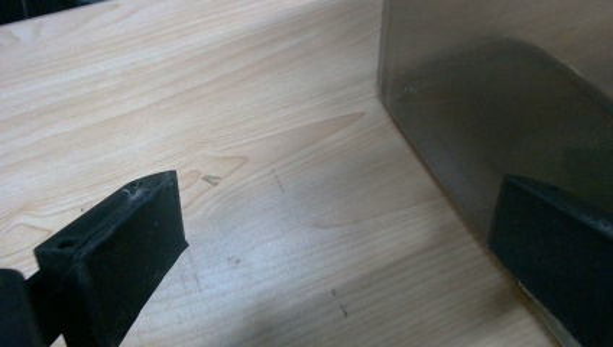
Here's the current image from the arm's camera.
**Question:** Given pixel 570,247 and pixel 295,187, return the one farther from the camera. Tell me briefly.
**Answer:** Pixel 295,187 is deeper.

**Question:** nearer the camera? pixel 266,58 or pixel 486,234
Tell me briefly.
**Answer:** Should be pixel 486,234.

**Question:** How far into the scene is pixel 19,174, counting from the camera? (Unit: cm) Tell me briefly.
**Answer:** Estimated at 16.8 cm.

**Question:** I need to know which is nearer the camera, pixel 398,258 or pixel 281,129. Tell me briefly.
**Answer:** It's pixel 398,258.

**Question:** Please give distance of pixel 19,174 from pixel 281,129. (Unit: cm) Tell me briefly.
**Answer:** I'd say 14.3 cm.

